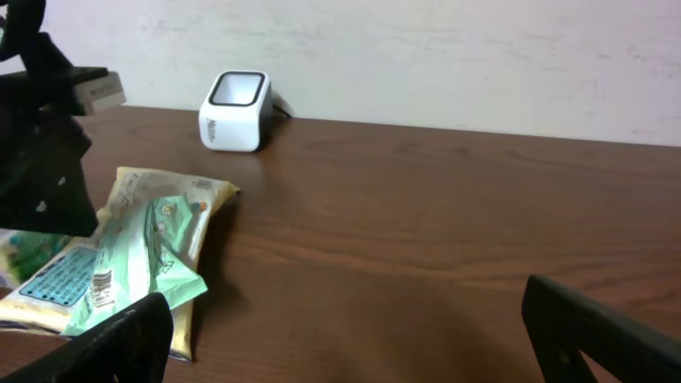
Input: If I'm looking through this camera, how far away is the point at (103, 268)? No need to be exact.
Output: Around 26 cm.
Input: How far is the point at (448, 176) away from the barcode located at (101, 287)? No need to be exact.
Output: approx 38 cm
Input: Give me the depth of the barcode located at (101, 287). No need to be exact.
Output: Depth: 24 cm.
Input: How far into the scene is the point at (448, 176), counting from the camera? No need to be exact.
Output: That's 44 cm.
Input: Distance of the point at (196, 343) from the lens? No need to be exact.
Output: The camera is 25 cm from the point at (196, 343).
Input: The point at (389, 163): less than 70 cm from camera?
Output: yes
